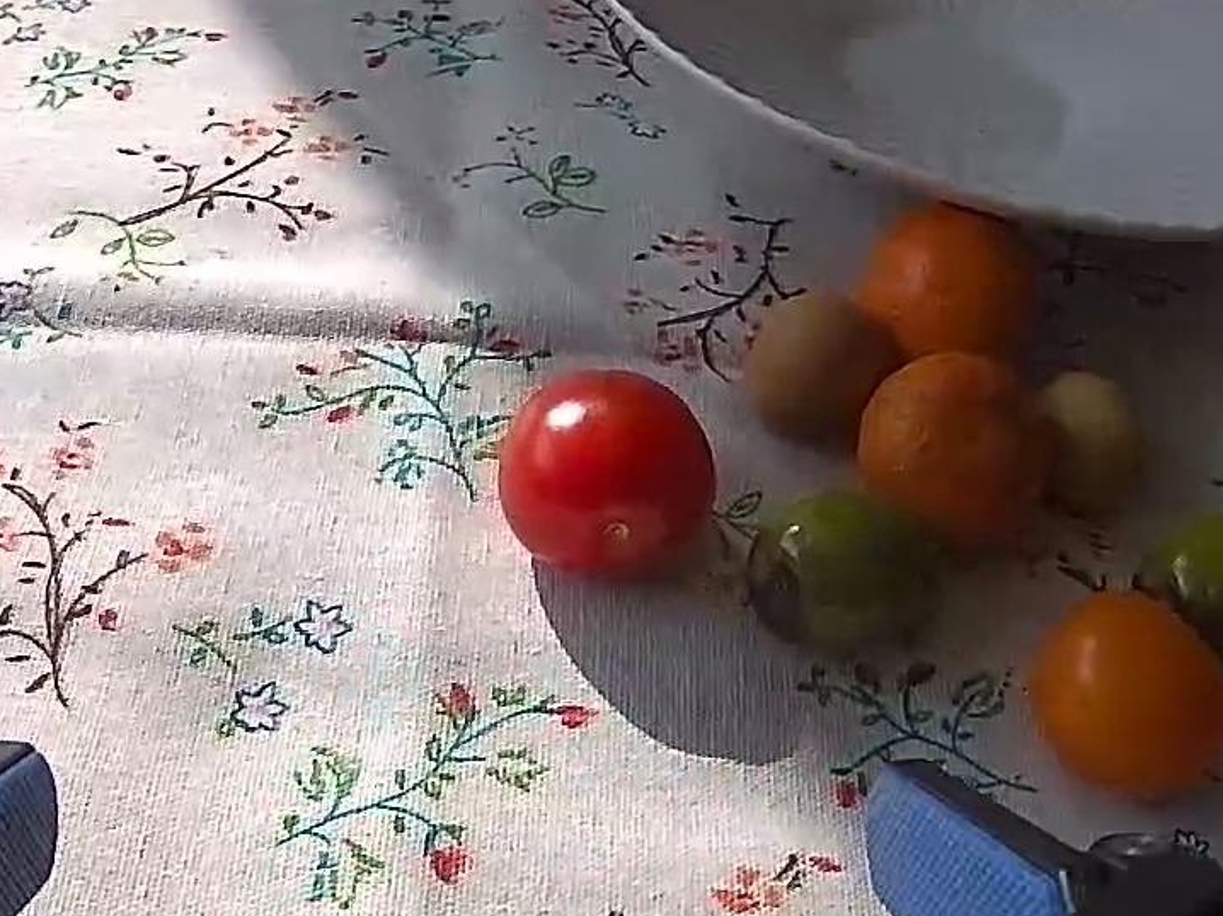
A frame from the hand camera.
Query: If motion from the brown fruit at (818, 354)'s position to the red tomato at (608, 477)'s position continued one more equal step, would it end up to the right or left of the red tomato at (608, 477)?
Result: left
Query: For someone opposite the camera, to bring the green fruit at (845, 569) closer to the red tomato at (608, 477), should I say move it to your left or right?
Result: right
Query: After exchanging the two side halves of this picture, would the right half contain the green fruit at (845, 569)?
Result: no
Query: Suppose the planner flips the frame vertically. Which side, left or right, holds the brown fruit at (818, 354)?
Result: right
